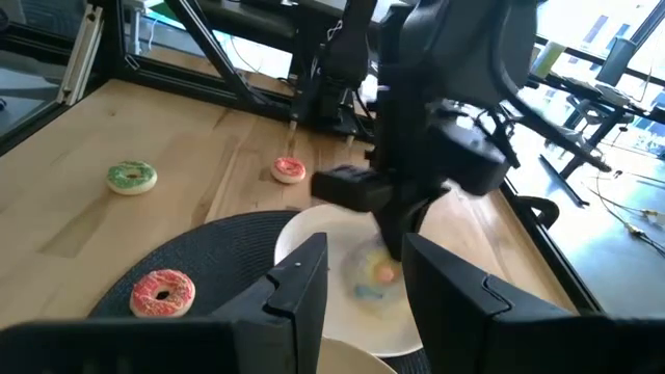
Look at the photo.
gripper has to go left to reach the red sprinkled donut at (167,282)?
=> yes
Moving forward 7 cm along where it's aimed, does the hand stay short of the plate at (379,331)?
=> yes
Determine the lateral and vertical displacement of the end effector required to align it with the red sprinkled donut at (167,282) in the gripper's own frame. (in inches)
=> To line the gripper up with the red sprinkled donut at (167,282) in its own frame, it should move 6.4 in to the left and 5.0 in down.
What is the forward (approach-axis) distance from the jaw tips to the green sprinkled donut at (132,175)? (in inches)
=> About 10.6 in along the axis.
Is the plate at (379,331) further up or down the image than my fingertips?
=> In the image, the plate at (379,331) appears further down.
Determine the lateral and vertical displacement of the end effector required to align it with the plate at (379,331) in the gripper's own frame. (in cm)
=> In the tool frame, pointing the fingers straight at the plate at (379,331) calls for a shift of 2.7 cm to the right and 17.7 cm down.
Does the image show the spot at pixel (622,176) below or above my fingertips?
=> The spot at pixel (622,176) appears above the fingertips in the image.
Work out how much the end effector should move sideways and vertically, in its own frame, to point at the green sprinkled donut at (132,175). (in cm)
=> It's 24.9 cm to the left and 6.6 cm down.
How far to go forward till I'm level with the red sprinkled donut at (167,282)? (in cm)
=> Around 15.0 cm to go.
